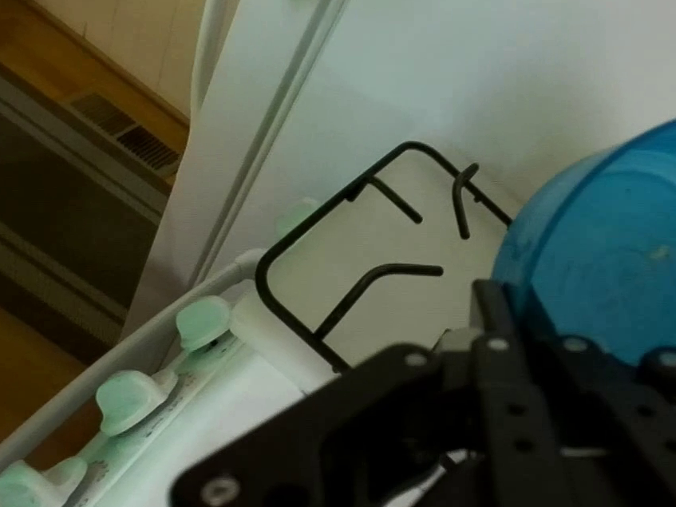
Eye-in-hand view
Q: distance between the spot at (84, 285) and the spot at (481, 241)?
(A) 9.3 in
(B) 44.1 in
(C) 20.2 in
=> B
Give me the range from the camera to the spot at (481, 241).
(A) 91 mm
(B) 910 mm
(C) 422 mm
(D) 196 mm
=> C
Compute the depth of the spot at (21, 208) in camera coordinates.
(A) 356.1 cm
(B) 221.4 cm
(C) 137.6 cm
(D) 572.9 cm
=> C
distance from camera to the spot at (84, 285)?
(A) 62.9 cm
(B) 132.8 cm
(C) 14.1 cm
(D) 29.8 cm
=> B
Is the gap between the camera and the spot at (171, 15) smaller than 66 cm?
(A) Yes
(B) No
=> B
